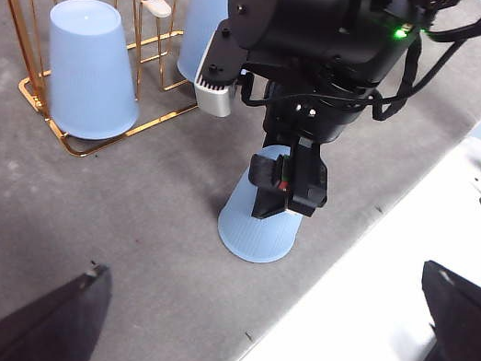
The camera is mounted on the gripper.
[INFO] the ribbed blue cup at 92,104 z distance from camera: 38.4 centimeters.
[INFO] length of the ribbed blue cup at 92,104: 12.6 centimeters.
